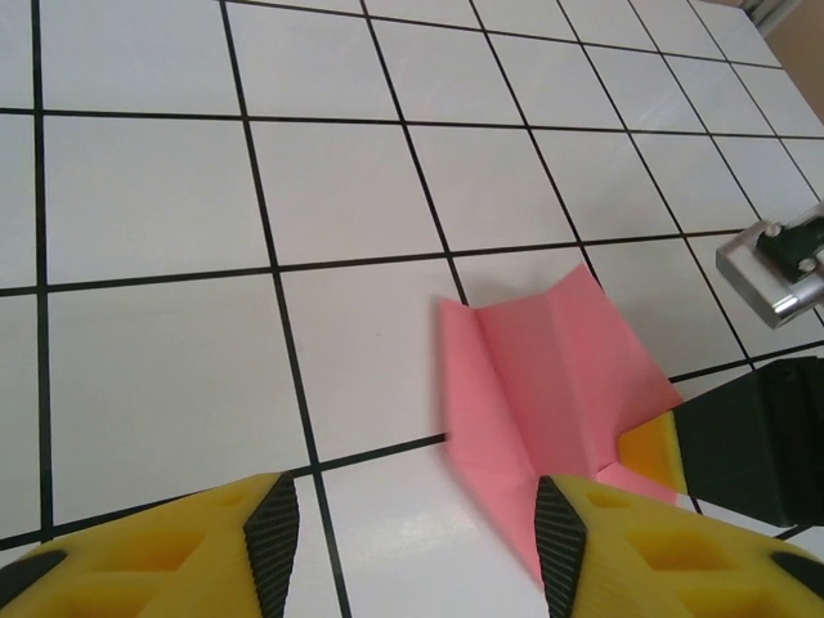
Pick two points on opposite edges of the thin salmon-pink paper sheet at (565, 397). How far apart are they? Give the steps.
Actual size ≈ 11.2 cm
Edges: (454, 464), (644, 350)
Size in pixels = sqrt((644 - 454)^2 + (464 - 350)^2) = 222 px
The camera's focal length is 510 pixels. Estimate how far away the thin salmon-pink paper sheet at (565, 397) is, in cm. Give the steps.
Distance = focal length * actual size / size in pixels = 510 * 11.2 / 222 = 25.7 cm
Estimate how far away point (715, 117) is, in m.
0.47
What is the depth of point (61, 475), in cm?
19.2
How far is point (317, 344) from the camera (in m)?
0.25
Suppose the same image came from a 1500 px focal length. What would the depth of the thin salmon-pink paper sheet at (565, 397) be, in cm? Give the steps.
Distance = focal length * actual size / size in pixels = 1500 * 11.2 / 222 = 75.7 cm
